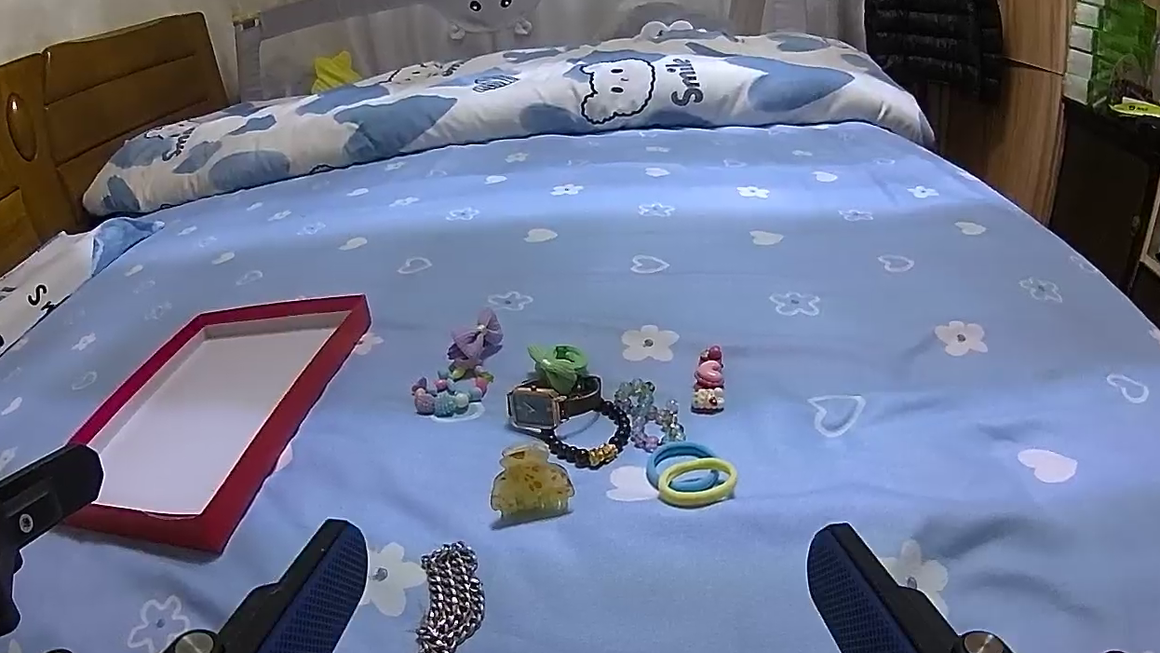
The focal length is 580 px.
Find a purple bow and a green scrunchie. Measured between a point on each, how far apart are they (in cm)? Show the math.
Purple bow: pixel (479, 342), depth ≈ 41.7 cm
Green scrunchie: pixel (562, 362), depth ≈ 38.3 cm
Offset in the image plane ≈ 6.4 cm
Depth offset = 41.7 - 38.3 = 3.4 cm
Straight-line distance = sqrt(offset in the image plane^2 + depth offset^2) = sqrt(6.4^2 + 3.4^2) = 7.2 cm
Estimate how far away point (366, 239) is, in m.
0.686
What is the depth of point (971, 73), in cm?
147.9
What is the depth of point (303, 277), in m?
0.615
